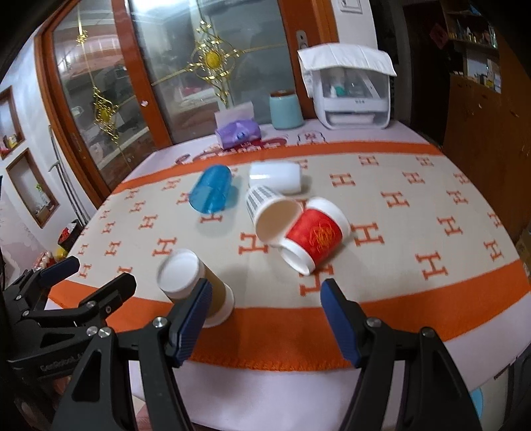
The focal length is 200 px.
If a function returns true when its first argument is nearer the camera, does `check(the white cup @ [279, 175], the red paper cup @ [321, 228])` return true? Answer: no
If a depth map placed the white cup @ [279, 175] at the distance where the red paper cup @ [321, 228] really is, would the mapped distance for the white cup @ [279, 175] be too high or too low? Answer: too low
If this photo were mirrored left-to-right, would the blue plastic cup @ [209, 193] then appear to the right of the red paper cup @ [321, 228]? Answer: yes
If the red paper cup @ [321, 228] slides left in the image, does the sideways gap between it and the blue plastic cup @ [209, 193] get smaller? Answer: yes
